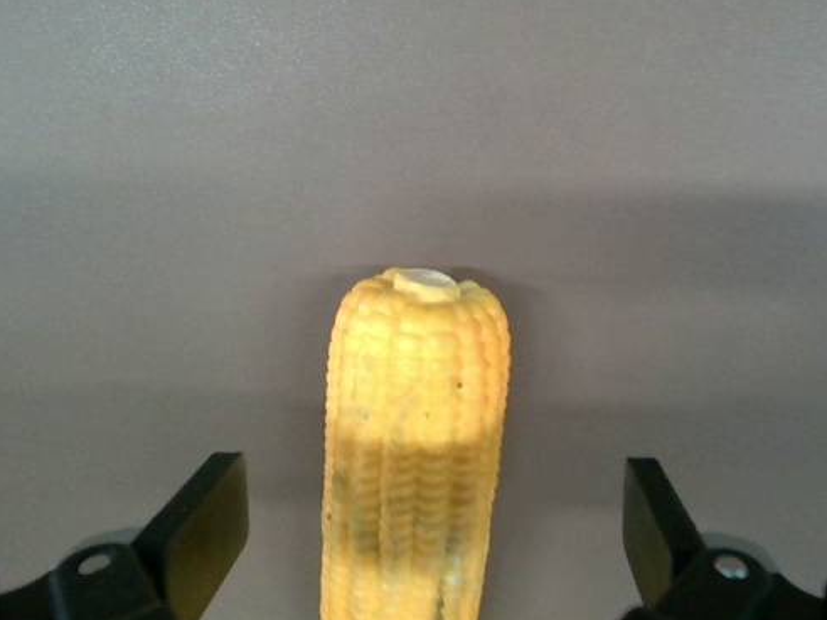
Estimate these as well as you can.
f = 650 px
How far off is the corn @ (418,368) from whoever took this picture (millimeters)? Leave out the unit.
159
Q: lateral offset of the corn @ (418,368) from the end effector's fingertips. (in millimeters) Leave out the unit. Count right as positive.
-5
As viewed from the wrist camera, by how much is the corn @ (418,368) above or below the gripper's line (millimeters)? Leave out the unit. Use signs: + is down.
-28
